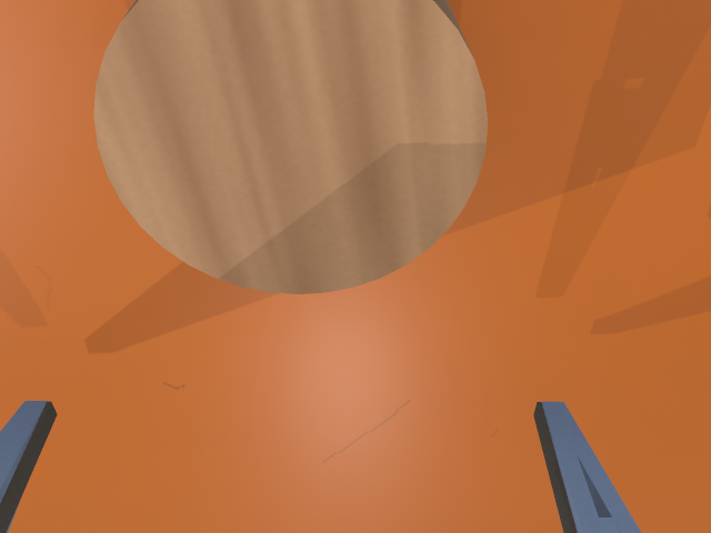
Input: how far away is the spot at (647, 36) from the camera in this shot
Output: approx. 9.6 centimeters
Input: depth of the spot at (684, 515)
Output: approx. 18.3 centimeters
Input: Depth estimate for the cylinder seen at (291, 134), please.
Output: approx. 7.7 centimeters
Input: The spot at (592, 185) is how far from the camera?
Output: approx. 11.2 centimeters
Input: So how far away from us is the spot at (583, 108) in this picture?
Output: approx. 10.3 centimeters
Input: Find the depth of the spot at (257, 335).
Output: approx. 13.2 centimeters
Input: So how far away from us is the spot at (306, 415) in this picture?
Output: approx. 14.9 centimeters
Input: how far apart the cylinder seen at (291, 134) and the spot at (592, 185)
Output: approx. 6.0 centimeters
